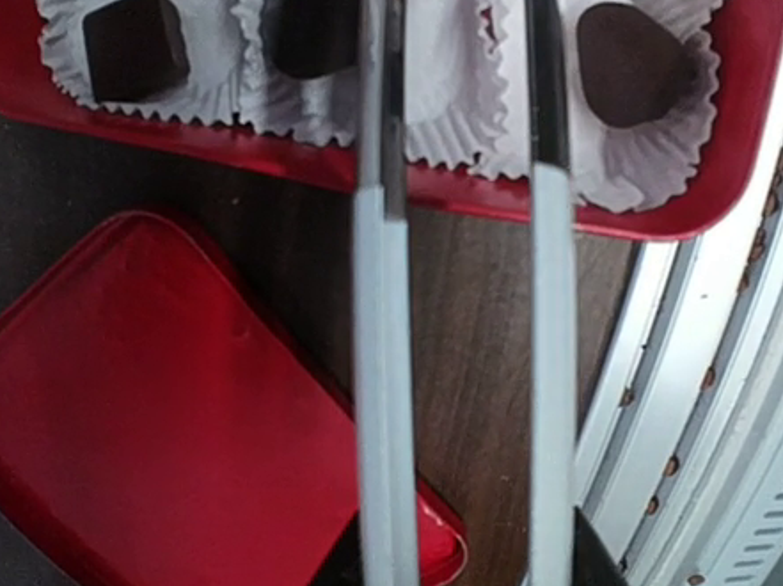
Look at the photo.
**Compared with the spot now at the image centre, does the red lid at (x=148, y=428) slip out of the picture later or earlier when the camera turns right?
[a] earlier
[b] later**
[a]

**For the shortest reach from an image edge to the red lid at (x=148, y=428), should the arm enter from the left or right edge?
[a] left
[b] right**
[a]

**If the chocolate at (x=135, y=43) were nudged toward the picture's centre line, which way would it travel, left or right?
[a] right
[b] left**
[a]

